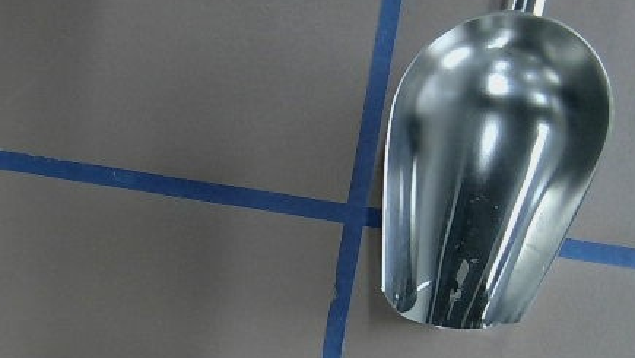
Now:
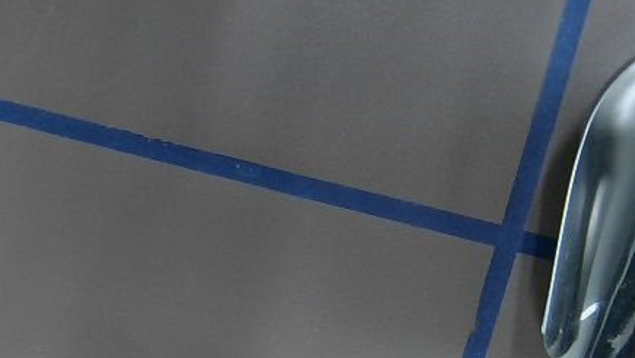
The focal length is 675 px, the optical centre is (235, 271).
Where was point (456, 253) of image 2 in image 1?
[311, 232]
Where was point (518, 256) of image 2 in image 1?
[365, 229]
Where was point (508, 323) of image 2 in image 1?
[363, 289]
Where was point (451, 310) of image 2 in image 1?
[313, 283]
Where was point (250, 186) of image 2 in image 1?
[127, 190]
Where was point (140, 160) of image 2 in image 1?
[28, 176]
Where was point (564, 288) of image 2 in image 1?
[402, 252]
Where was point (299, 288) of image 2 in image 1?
[179, 276]
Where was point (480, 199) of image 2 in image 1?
[327, 183]
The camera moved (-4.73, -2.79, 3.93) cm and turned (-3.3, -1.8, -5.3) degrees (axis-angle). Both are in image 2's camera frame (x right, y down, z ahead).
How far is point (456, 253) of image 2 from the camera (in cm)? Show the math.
Same point in image 1: (311, 232)
Lens distortion: small
Corrected for the turn = (311, 232) rotated by (3.3, 1.8, 5.3) degrees = (338, 201)
Parallax in x = 338 - 456 = -118 px
Pixels from centre = 338 - 235 = 103 px
Depth = (focal length · move right - pixels from centre · move ahead) / parallax = (675 · (-4.73) - 103 · 3.93) / (-118) = (-3192.75 - 404.79) / (-118) = -3597.54 / (-118) = 30.5 cm
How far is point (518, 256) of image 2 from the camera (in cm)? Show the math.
Same point in image 1: (365, 229)
Lens distortion: small
Corrected for the turn = (365, 229) rotated by (3.3, 1.8, 5.3) degrees = (393, 203)
Parallax in x = 393 - 518 = -125 px
Pixels from centre = 393 - 235 = 158 px
Depth = (focal length · move right - pixels from centre · move ahead) / parallax = (675 · (-4.73) - 158 · 3.93) / (-125) = (-3192.75 - 620.94) / (-125) = -3813.69 / (-125) = 30.5 cm
